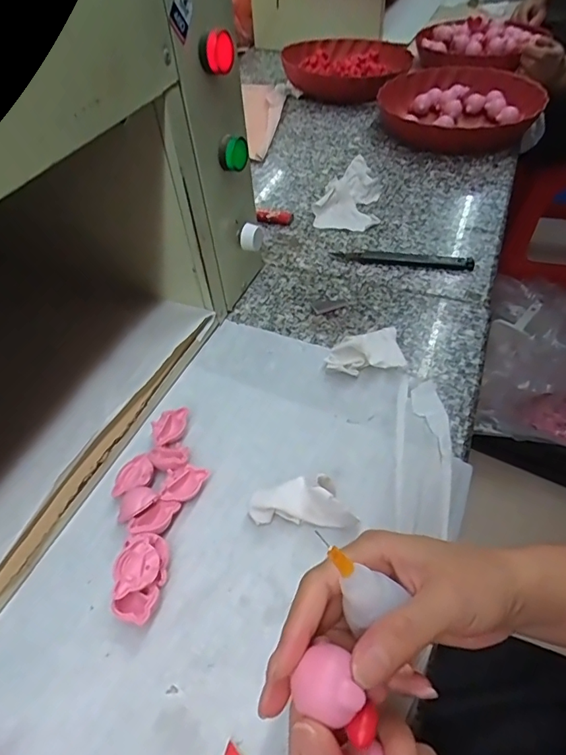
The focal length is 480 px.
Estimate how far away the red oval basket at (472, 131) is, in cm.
73.4
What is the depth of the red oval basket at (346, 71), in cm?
89.5
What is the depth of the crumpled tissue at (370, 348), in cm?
43.6
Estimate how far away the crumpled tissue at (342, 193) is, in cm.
63.1
